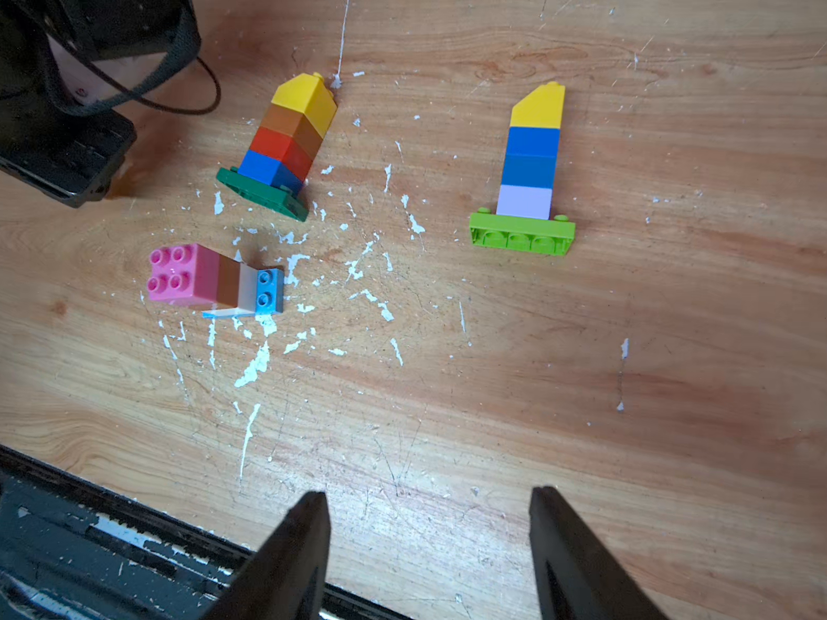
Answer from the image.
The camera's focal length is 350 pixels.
I need the distance from the fingertips to the yellow brick at (539,110).
Options: 15 cm | 52 cm | 23 cm | 35 cm
23 cm
How much should the hand move in the plane perpendicular to the gripper's axis to point right at the top pink brick at (182,282)?
Options: 15 cm right, 1 cm up | 15 cm left, 1 cm up
15 cm left, 1 cm up
With 20 cm more along my pointing direction, would I still be short of the top pink brick at (182,282)?
Options: Yes | No
No
